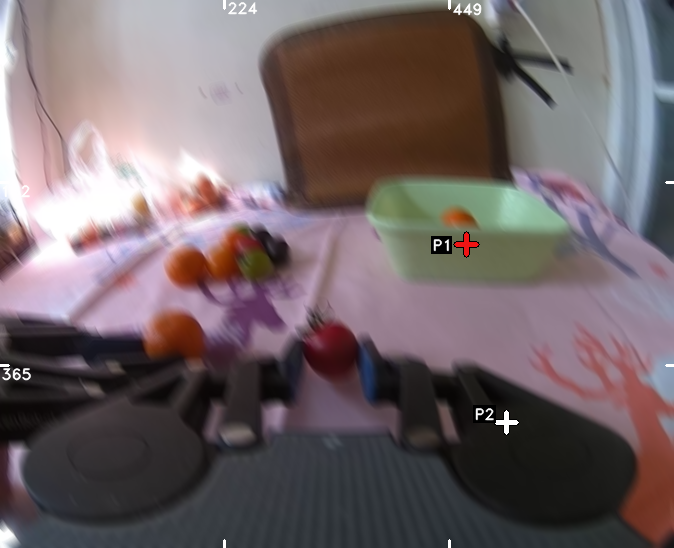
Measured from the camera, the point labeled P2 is 6 cm away.
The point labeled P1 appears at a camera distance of 21 cm.
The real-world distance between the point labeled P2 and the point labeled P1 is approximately 18 cm.
